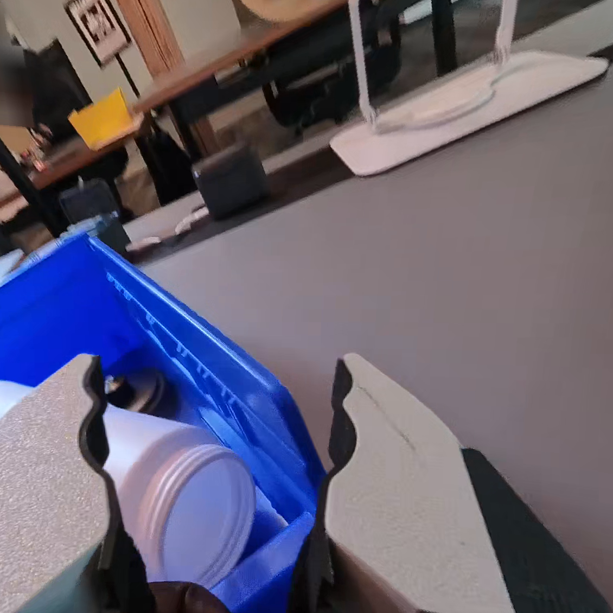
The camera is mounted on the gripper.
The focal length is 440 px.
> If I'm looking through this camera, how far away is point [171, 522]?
141 mm.
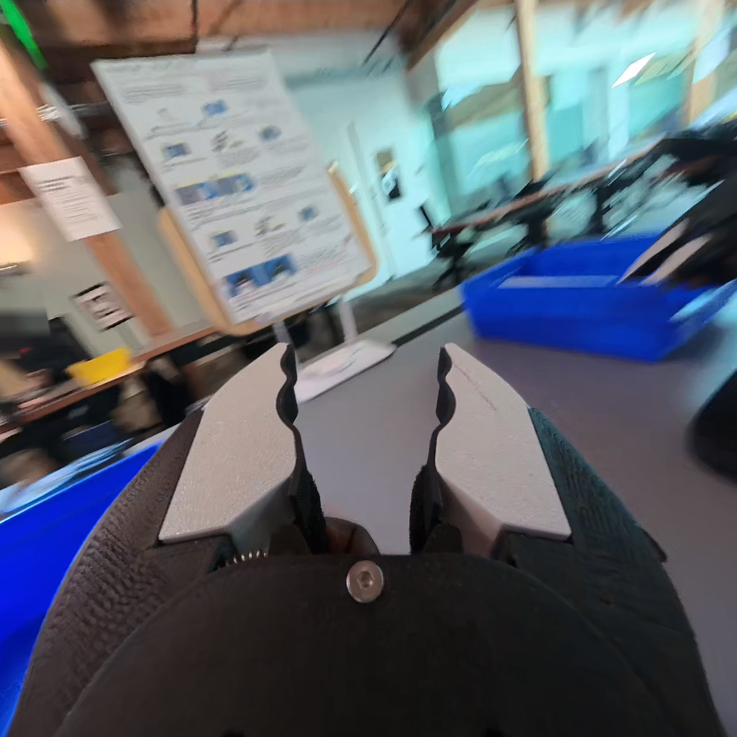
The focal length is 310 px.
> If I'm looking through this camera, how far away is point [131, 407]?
3100 mm.
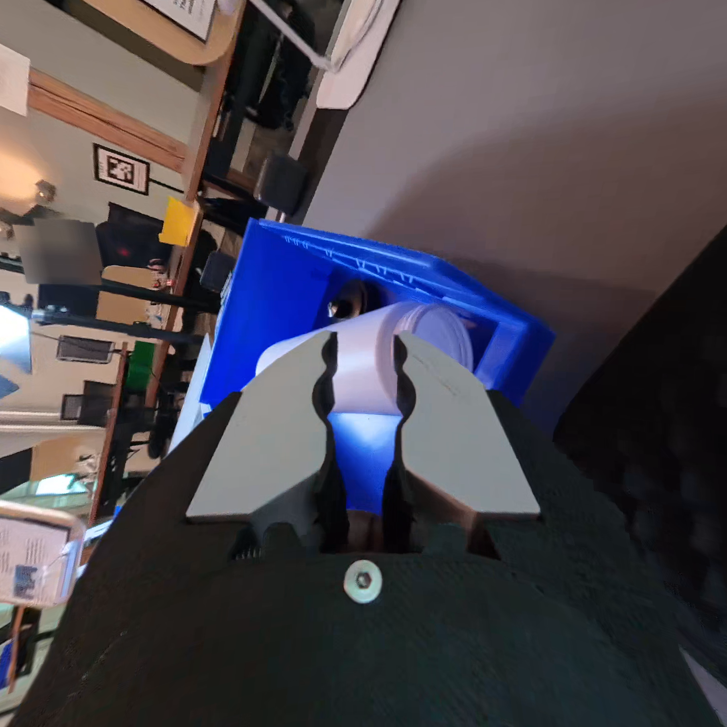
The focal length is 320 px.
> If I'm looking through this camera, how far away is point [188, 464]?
73 mm.
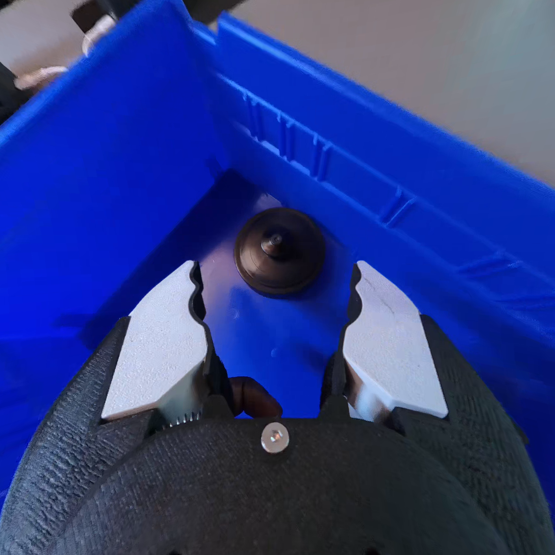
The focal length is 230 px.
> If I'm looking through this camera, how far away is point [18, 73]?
245 mm.
